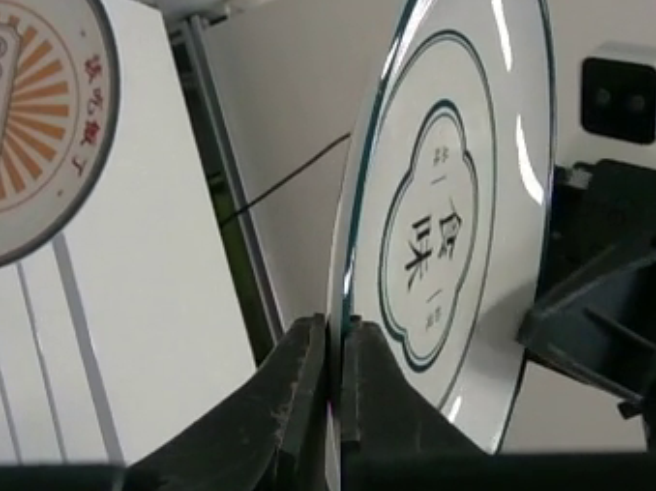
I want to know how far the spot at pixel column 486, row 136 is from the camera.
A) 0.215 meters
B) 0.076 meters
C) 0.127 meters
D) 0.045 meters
A

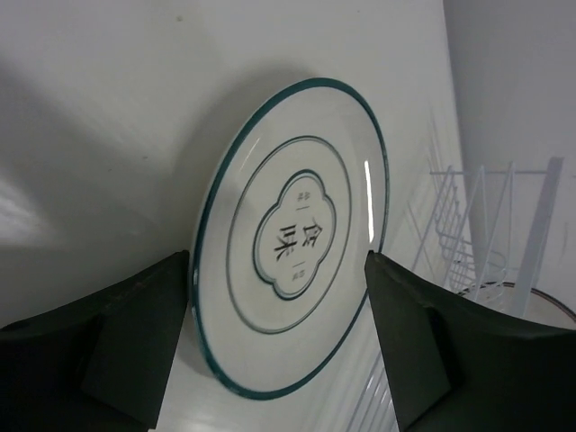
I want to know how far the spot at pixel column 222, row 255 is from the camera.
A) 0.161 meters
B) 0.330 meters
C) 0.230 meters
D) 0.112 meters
A

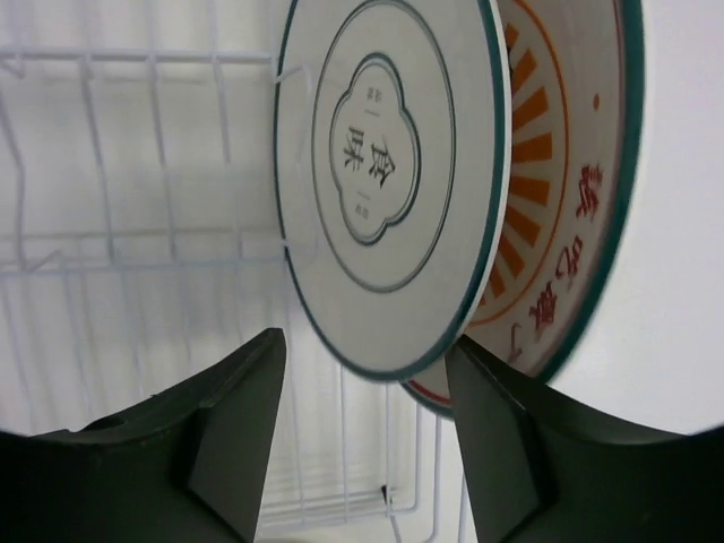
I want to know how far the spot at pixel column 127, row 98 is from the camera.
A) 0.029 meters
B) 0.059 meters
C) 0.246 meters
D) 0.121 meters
C

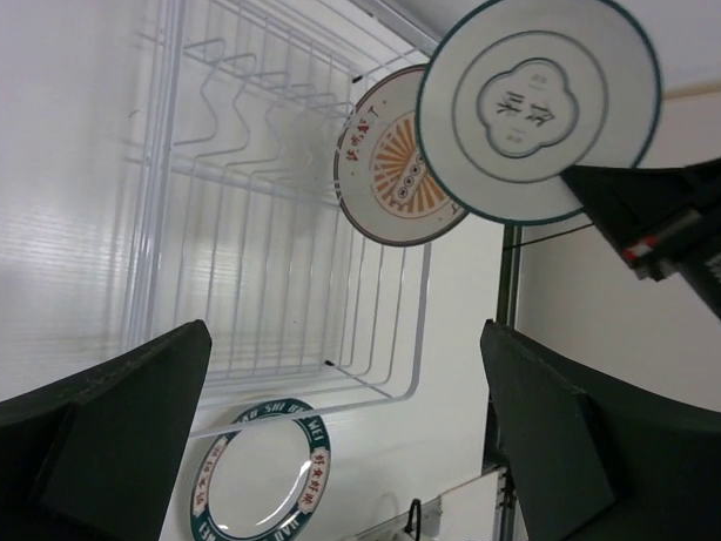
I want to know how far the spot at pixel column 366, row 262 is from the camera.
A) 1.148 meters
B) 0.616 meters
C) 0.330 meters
B

